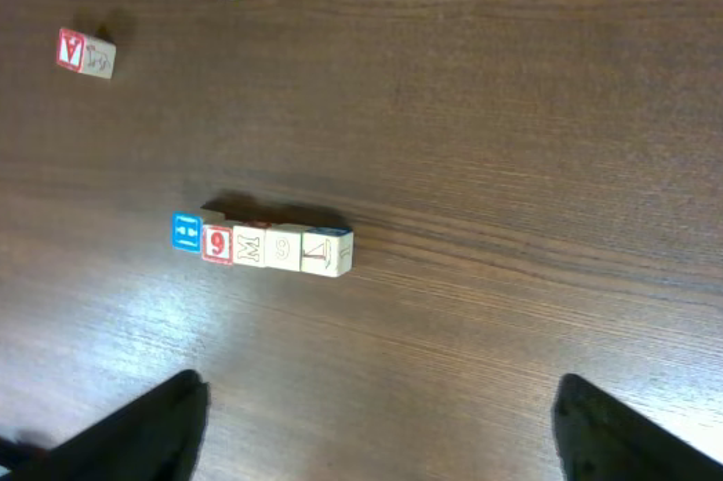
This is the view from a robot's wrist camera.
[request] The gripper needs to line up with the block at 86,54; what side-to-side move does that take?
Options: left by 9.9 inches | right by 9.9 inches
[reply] left by 9.9 inches
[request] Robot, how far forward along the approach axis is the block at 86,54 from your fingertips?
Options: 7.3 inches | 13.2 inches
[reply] 13.2 inches
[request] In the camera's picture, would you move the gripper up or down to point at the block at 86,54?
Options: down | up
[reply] up
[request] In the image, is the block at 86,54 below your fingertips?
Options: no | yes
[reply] no
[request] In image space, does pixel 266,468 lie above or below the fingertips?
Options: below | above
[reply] below
